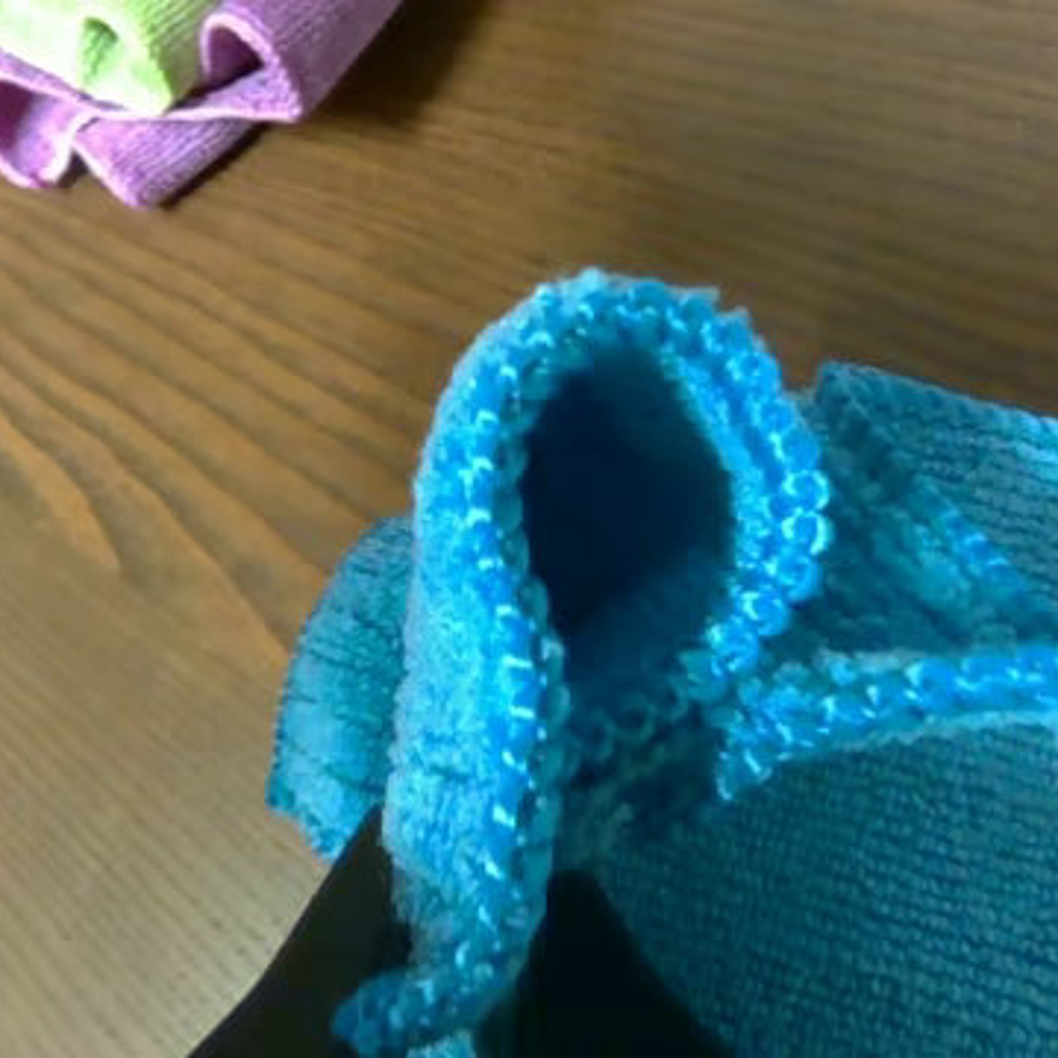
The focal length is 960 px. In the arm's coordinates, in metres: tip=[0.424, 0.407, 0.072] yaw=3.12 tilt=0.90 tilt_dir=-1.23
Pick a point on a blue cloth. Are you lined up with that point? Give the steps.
Blue cloth: pixel (724, 583)
Where the gripper would land if lowered straight down: (629, 896)
Gap right in the picture ≈ 0.031 m
Gap up in the picture ≈ 0.024 m
Picture right, in the arm's axes = (cos(yaw), sin(yaw)) = (cos(3.12), sin(3.12)) = (-1.000, 0.022)
Picture up, in the arm's axes = (-sin(yaw), cos(yaw)) = (-0.022, -1.000)
Move = gap right × picture right + gap up × picture up = 0.031 × (-1.000, 0.022) + 0.024 × (-0.022, -1.000) = (-0.032, -0.023) m
Goal = tip + move = (0.424, 0.407) + (-0.032, -0.023) = (0.392, 0.384) m
Length of the move = √((-0.032)² + (-0.023)²) = 0.039 m
Lined up (within 0.02 m)? 0.039 ≥ 0.02, so no
